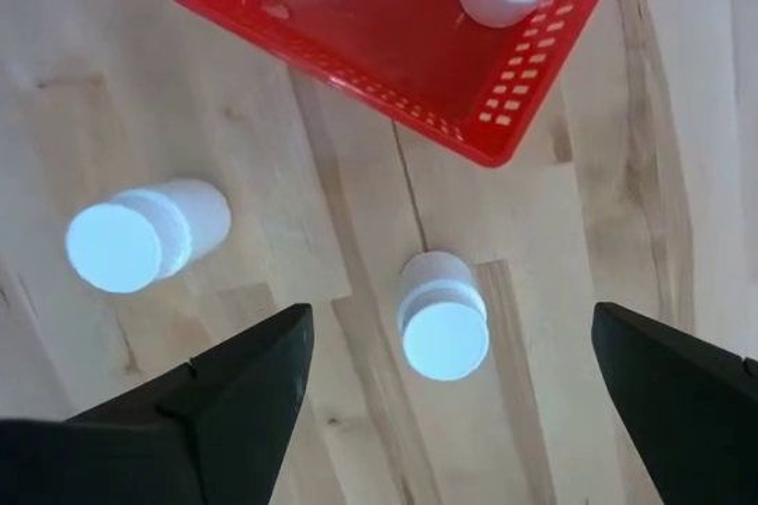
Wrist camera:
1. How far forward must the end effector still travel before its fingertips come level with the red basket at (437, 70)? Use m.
That'd be 0.14 metres.
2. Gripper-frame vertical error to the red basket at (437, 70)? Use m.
Shift 0.06 metres up.
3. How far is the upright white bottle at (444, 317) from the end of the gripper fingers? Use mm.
Close to 75 millimetres.
